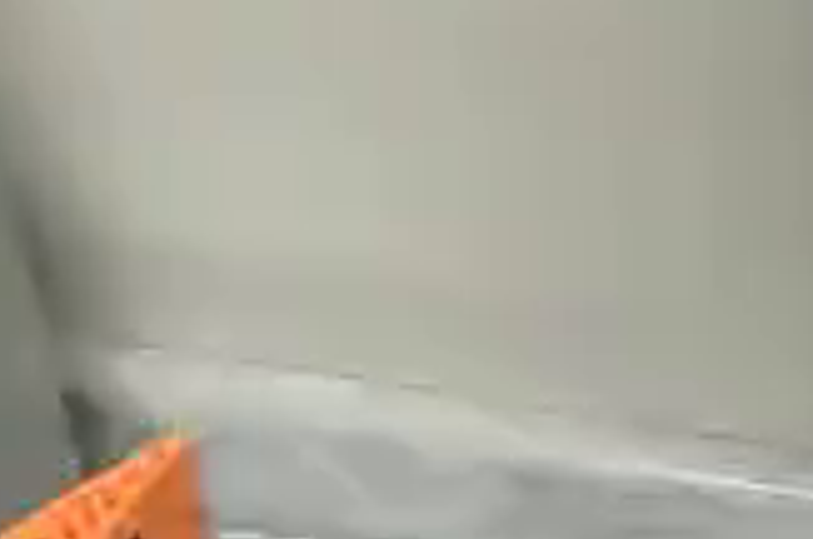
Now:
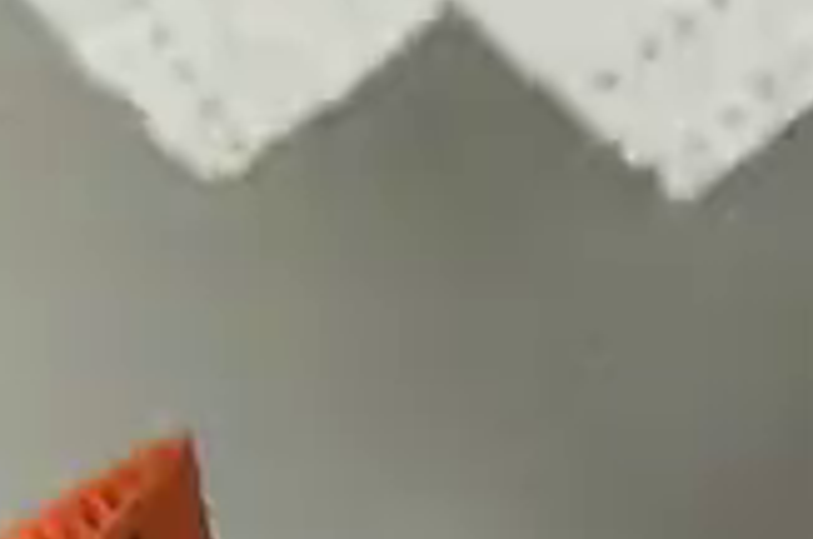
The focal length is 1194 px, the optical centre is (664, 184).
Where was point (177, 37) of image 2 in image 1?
out of view
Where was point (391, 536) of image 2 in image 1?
out of view
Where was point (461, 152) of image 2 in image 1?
out of view
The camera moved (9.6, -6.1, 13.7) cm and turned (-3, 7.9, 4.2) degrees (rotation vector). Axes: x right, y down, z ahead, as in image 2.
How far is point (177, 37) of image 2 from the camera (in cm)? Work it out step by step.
In image 1: out of view, so can't triangulate
Depth by eye ≈ 6.3 cm
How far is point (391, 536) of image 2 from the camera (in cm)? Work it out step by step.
In image 1: out of view, so can't triangulate
Depth by eye ≈ 38.8 cm
